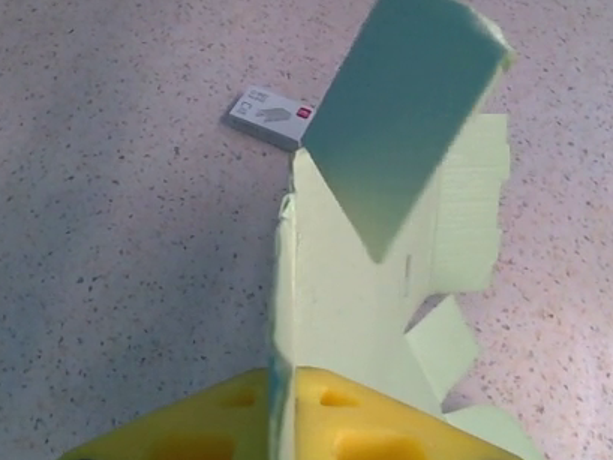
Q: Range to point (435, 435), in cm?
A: approx. 7.2 cm
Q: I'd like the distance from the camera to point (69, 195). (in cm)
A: approx. 38.4 cm
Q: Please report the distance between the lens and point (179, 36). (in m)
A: approx. 0.452 m
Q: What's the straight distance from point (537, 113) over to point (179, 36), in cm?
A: approx. 27.7 cm
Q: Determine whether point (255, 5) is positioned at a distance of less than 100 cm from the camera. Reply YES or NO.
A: YES
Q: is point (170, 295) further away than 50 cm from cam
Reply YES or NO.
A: NO
